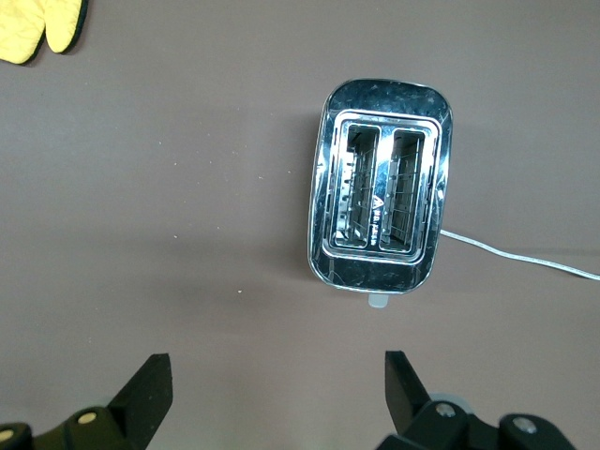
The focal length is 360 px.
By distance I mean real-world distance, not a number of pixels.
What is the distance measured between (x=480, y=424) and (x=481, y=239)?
551mm

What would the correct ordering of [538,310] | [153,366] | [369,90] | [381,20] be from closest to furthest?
[153,366] < [369,90] < [381,20] < [538,310]

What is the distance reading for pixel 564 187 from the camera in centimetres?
58.7

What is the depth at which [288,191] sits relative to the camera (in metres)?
0.598

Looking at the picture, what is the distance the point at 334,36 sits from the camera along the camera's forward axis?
0.571 metres

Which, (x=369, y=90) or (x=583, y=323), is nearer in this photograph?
(x=369, y=90)

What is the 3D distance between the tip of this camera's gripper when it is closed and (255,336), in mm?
483

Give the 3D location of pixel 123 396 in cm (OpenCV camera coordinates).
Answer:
(-5.8, 5.5, 11.6)

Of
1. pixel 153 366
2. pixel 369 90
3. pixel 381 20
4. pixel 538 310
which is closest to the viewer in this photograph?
pixel 153 366

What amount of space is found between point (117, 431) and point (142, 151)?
1.870 feet

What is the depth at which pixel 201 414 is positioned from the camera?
2.106 ft

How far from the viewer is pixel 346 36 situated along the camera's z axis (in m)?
0.571

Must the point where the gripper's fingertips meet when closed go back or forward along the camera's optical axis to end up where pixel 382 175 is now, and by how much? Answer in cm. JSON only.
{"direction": "forward", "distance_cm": 25.4}

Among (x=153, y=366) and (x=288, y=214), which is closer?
(x=153, y=366)

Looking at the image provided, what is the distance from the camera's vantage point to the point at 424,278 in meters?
0.429

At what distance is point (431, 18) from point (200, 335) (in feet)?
2.113

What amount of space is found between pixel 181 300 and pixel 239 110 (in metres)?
0.334

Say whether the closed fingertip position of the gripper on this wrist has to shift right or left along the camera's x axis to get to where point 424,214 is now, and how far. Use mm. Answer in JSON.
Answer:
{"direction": "right", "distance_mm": 153}

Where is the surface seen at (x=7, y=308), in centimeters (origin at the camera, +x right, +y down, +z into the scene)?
(-51.6, 14.4, 62.9)

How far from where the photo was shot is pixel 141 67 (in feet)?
1.910

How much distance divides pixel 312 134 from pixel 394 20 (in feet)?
0.718

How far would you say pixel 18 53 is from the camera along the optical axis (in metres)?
0.565

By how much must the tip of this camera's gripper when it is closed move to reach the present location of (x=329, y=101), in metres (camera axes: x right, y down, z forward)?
(0.042, -0.201, 0.246)

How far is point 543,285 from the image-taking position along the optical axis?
1.981 ft

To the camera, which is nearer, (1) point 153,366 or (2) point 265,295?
(1) point 153,366

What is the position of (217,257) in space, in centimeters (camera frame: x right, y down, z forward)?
(-14.2, 5.2, 61.2)

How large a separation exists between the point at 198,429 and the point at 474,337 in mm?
513
